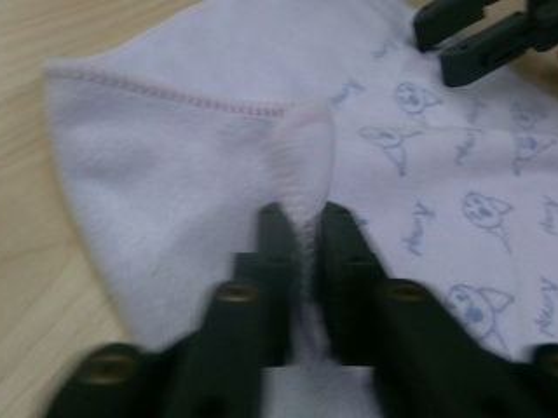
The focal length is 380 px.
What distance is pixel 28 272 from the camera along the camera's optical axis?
0.103 meters

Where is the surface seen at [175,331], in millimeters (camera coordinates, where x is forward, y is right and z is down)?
(91, -25, 30)

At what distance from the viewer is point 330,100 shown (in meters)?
0.180

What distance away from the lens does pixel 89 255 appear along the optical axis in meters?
0.093

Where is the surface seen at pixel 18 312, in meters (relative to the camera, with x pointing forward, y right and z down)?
(0.098, -0.069, 0.028)

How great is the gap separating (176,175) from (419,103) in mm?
140

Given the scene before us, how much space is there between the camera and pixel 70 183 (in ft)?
0.331

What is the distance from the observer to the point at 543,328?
0.489 ft

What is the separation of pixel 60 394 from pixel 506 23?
236 mm

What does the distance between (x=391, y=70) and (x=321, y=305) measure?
0.162 metres

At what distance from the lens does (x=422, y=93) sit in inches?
8.08

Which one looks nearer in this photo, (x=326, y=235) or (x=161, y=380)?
(x=161, y=380)

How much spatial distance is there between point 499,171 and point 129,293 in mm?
183

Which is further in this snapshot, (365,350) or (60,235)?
(60,235)

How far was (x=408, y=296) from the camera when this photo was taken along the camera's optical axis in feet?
0.231

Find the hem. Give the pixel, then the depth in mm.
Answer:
[300,164], 137 mm

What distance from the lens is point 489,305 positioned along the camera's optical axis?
14.0 centimetres

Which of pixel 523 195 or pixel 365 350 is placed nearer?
pixel 365 350
